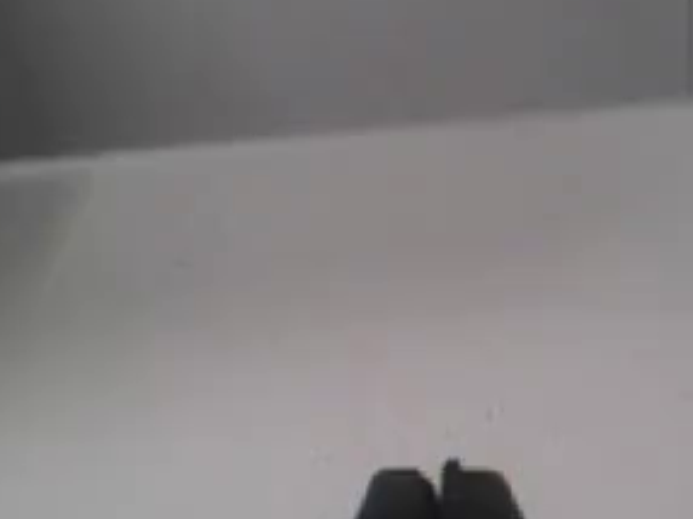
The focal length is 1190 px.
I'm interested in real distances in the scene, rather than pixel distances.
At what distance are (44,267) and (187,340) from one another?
0.410 ft

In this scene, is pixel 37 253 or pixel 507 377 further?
pixel 37 253

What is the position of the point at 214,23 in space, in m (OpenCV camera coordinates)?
(-0.125, -0.225, 1.142)

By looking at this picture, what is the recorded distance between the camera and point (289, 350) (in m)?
0.534

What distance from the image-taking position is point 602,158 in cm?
66.2

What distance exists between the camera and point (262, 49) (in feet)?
3.773

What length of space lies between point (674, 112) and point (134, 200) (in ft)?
1.061

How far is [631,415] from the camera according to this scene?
0.459 metres

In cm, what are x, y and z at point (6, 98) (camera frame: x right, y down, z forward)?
(-33.5, -15.9, 120.4)

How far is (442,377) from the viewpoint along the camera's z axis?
1.638 feet

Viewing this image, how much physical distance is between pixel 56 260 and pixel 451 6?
1.912ft

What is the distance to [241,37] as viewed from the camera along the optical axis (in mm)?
1146

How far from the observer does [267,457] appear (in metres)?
0.467

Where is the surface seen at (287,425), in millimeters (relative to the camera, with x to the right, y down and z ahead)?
(-24, 67, 483)

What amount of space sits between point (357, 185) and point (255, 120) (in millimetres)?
530

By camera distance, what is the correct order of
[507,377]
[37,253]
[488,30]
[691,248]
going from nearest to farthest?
[507,377], [691,248], [37,253], [488,30]

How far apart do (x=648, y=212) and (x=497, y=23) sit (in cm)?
55.0

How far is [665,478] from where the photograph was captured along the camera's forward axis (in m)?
0.423

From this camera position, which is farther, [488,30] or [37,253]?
[488,30]

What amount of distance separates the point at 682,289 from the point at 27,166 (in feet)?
1.393

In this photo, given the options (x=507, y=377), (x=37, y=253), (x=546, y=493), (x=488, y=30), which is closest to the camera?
(x=546, y=493)

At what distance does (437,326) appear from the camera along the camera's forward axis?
0.534 meters

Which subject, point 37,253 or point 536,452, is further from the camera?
point 37,253
